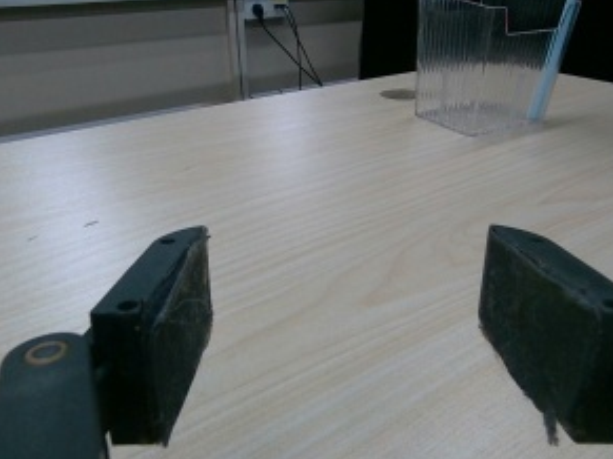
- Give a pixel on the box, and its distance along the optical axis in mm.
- x=489, y=55, 359 mm
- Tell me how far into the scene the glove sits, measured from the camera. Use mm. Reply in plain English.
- I can't find the glove in this picture.
